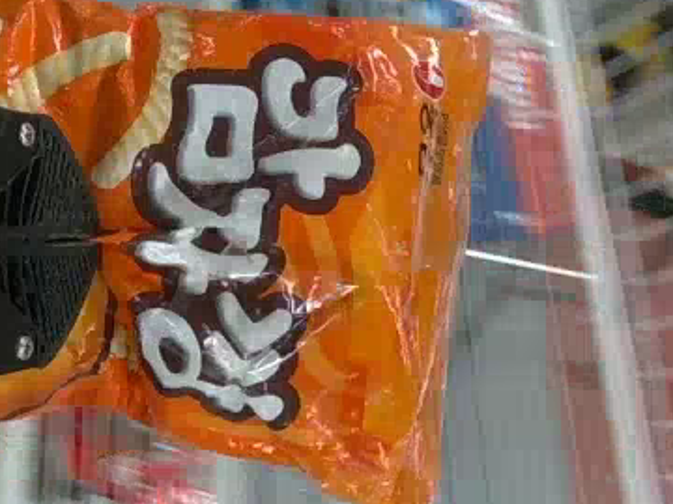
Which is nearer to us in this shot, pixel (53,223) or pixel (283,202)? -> Pixel (53,223) is closer to the camera.
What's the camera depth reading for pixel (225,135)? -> About 188 mm.
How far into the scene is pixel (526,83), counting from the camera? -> 473 mm.
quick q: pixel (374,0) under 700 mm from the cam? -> Yes.
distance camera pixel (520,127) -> Depth: 463 mm.
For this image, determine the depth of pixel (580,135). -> Its depth is about 465 mm.
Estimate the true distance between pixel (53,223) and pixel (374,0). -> Looks like 358 mm.
